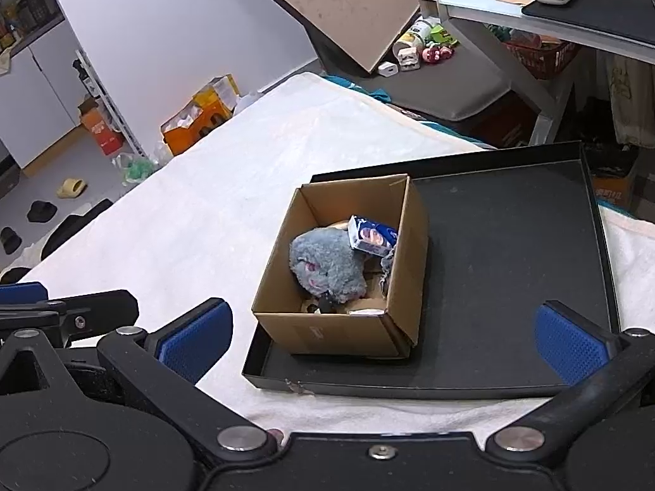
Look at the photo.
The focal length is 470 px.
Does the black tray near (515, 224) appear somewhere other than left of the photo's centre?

Yes

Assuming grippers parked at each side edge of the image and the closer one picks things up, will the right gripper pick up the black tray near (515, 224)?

Yes

